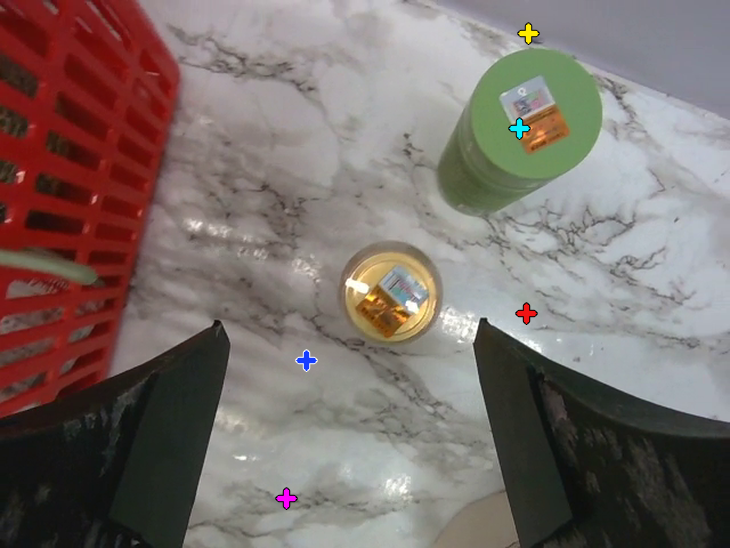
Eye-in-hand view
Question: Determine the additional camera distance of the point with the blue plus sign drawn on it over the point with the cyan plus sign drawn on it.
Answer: Compared with the point with the cyan plus sign drawn on it, the point with the blue plus sign drawn on it is farther from the lens by 110 millimeters.

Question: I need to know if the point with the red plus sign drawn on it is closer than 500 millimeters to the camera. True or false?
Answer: true

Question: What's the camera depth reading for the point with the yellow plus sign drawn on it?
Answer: The point with the yellow plus sign drawn on it appears at a camera distance of 268 millimeters.

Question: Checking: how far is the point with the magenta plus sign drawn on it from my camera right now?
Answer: Along the camera's viewing axis, the point with the magenta plus sign drawn on it is 278 millimeters out.

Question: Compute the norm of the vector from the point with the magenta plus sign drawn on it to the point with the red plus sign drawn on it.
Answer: The distance separating the point with the magenta plus sign drawn on it and the point with the red plus sign drawn on it is roughly 187 millimeters.

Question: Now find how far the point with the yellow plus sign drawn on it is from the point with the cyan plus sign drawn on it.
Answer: Measured point to point, the point with the cyan plus sign drawn on it and the point with the yellow plus sign drawn on it are 143 millimeters apart.

